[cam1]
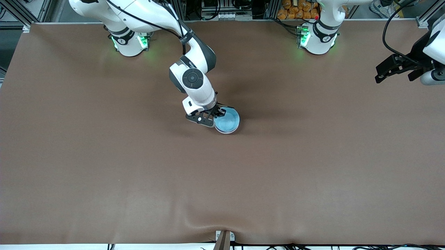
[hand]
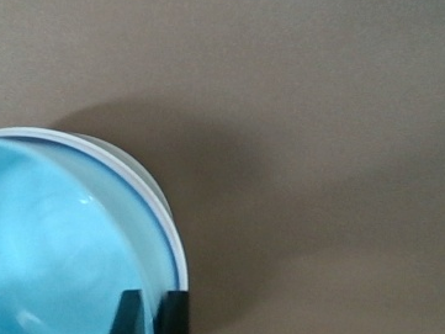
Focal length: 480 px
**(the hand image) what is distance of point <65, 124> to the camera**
20.5cm

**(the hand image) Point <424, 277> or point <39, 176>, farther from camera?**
Point <424, 277>

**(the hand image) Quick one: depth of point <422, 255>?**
21.2cm

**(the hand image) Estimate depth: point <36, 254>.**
19.1cm

